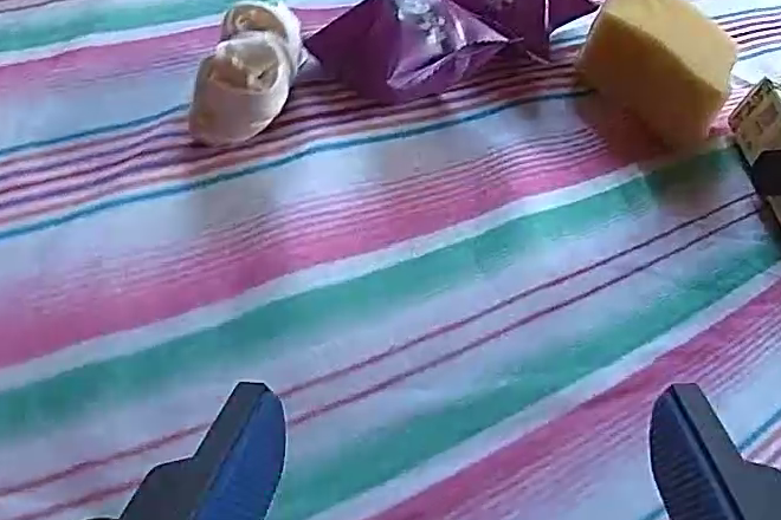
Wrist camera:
**Question:** In a left-to-right scan of the image, is the yellow sponge block located at (662, 60) met before or after the midpoint?
**Answer:** after

**Question:** Is a small rightward camera yaw a good way to centre the yellow sponge block located at (662, 60)?
**Answer:** yes

